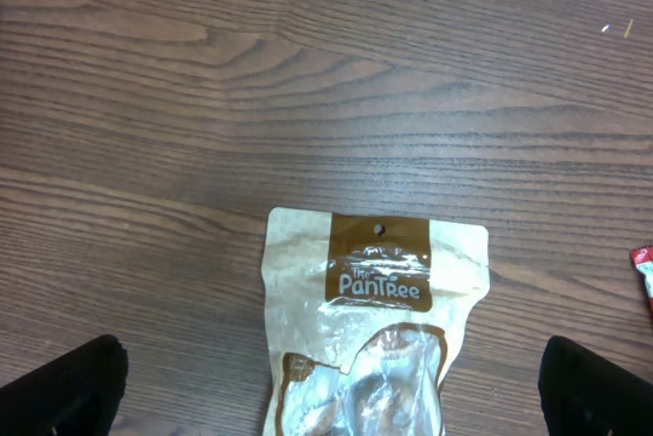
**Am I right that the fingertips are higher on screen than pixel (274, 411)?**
Yes.

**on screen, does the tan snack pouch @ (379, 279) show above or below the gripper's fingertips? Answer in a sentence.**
The tan snack pouch @ (379, 279) appears above the gripper's fingertips in the image.

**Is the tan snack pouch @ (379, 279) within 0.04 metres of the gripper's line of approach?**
No

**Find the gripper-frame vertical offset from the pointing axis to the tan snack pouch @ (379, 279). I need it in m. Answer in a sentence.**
For the arm to point straight at the tan snack pouch @ (379, 279), its up/down shift in the tool frame is 0.08 metres down.

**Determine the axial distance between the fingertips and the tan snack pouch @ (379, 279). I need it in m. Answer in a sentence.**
Measured along the approach axis, the fingertips are short of the tan snack pouch @ (379, 279) by 0.15 metres.

